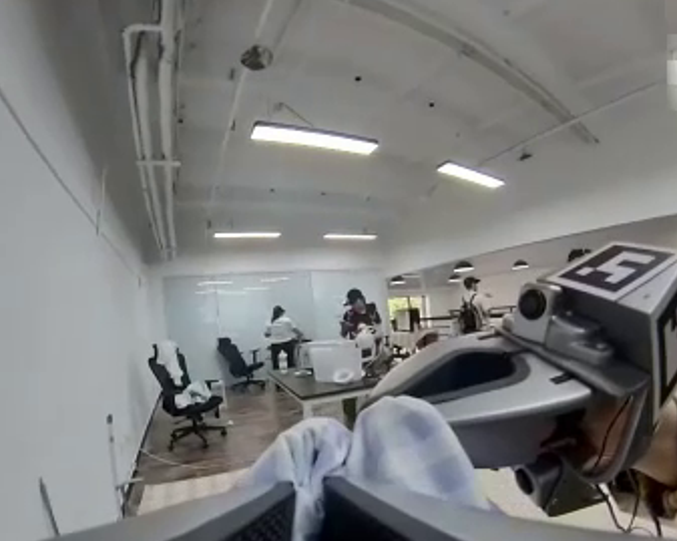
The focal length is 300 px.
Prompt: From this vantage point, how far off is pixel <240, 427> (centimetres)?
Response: It's about 309.1 centimetres away.

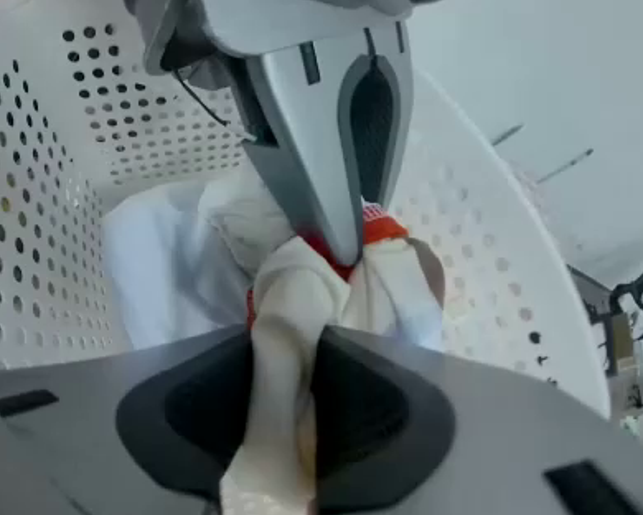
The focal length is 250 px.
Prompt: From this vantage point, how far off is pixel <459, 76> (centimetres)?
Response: It's about 84.5 centimetres away.

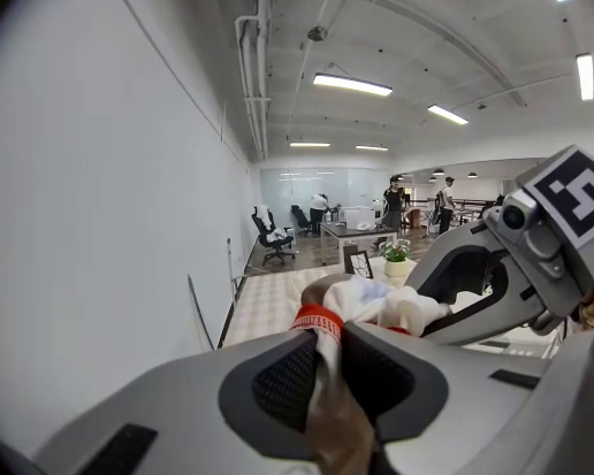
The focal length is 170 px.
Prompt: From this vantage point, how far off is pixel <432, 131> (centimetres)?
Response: It's about 387.1 centimetres away.

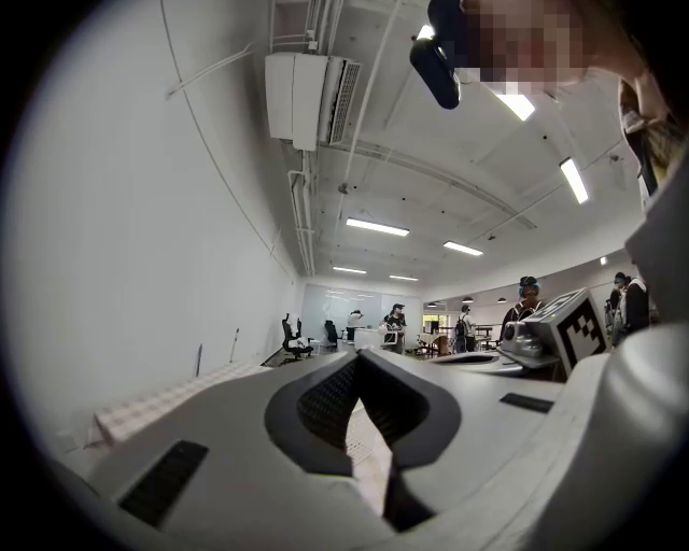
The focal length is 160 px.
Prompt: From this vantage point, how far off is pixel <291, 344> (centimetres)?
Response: It's about 315.9 centimetres away.

